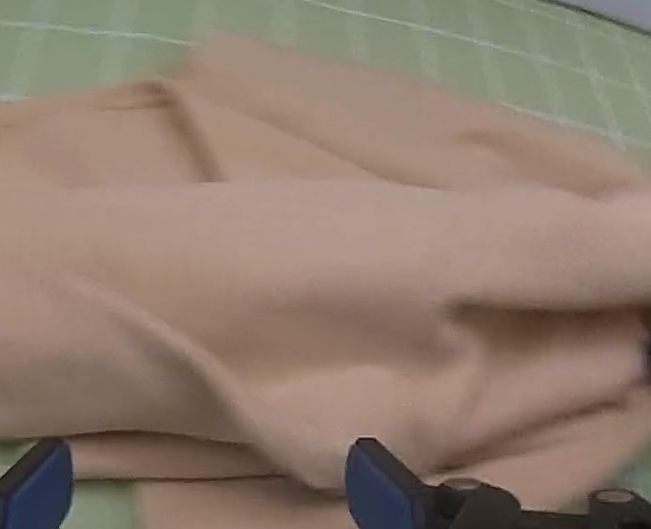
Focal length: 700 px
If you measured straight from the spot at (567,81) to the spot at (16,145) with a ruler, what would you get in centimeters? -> 28.1 cm
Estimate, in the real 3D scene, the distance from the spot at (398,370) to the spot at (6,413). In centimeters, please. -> 11.9 cm
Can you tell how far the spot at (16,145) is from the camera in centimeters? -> 24.4 cm
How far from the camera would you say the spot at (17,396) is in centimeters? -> 18.8 cm
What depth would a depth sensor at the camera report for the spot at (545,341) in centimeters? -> 23.6 cm
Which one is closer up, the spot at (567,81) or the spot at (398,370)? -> The spot at (398,370)
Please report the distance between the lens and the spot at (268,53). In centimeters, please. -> 30.5 cm
